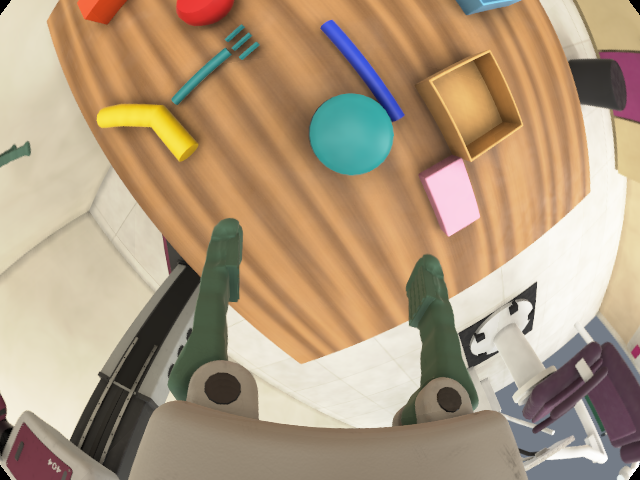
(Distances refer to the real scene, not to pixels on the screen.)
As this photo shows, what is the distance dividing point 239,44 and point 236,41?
1.4 cm

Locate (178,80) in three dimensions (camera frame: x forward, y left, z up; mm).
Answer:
(186, 157, 177)

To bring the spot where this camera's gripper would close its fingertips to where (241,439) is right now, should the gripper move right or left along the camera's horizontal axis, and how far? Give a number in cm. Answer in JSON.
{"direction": "left", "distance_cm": 2.0}

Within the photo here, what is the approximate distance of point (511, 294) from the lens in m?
1.355

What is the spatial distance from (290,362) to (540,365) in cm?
194.3

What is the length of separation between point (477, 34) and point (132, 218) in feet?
5.327

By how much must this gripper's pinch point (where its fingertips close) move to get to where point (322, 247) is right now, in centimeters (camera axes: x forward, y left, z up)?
(14.6, 0.3, 0.1)

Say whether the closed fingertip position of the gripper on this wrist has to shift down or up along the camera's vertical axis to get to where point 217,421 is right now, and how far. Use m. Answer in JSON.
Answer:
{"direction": "down", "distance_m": 0.023}

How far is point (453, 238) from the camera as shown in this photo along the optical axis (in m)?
0.273

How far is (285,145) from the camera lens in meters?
0.226

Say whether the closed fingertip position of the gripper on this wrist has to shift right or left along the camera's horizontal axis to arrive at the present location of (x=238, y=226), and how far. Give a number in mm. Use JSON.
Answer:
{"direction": "left", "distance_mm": 49}

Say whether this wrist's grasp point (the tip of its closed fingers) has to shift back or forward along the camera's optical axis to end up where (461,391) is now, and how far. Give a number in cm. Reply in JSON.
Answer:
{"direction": "back", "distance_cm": 8.1}

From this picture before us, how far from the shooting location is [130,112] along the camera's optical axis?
0.563 feet

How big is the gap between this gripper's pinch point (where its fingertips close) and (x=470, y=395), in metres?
0.100

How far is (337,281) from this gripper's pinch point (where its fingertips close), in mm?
175

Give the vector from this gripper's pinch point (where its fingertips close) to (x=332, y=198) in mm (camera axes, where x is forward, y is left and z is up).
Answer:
(117, -7, 55)

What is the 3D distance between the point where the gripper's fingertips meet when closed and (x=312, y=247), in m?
0.147

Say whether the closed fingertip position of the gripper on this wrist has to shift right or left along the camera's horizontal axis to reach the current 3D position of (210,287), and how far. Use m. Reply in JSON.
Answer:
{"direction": "left", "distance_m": 0.048}

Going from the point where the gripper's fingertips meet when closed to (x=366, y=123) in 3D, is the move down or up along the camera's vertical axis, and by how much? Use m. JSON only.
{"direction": "up", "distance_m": 0.098}

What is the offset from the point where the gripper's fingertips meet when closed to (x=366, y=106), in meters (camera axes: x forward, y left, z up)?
(0.019, -0.028, 0.109)
